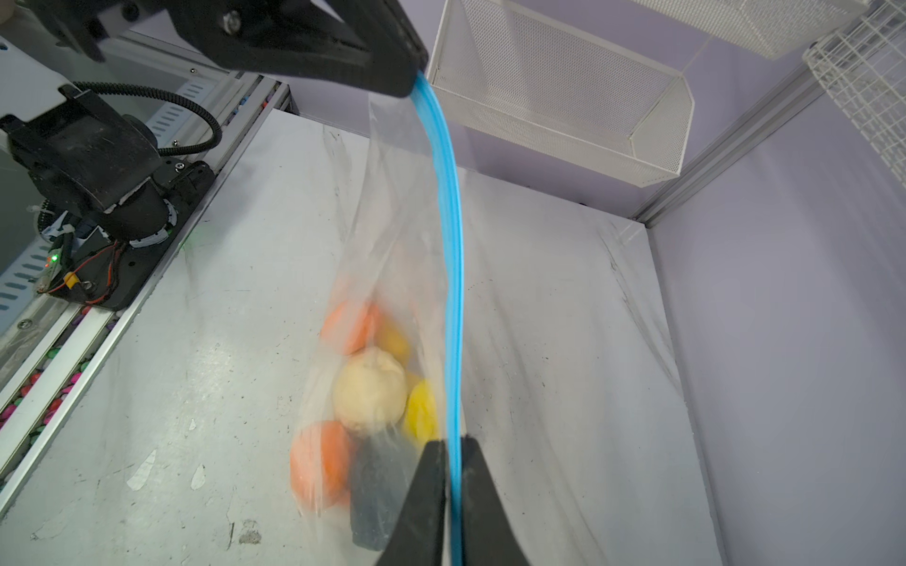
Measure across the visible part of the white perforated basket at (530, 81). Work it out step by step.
Real size: about 15.6 cm
Edge pixels: (540, 151), (582, 32)
Size in the image = sqrt((582 - 540)^2 + (151 - 32)^2) = 126 px
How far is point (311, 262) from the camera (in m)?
0.42
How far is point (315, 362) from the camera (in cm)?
36.0
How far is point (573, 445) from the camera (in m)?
0.39
